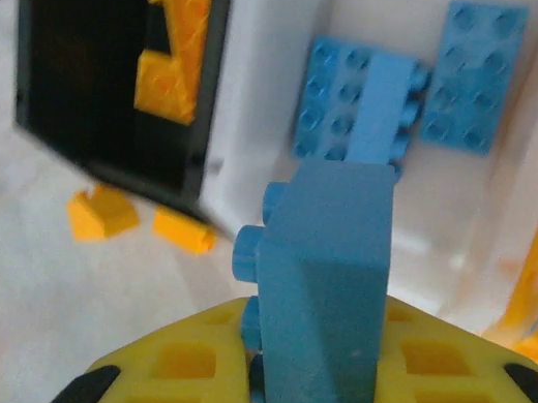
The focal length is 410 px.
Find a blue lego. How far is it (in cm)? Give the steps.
Pixel: (483, 34)
Opposite edges: (454, 148), (490, 4)
Size in pixels = sqrt((490 - 454)^2 + (148 - 4)^2) = 148 px
Actual size ≈ 6.1 cm
Distance = focal length * actual size / size in pixels = 410 * 6.1 / 148 = 16.9 cm
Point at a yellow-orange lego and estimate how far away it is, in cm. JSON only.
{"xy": [98, 217], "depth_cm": 26.8}
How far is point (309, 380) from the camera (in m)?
0.068
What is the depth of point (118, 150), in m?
0.265
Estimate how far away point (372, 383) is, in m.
0.061
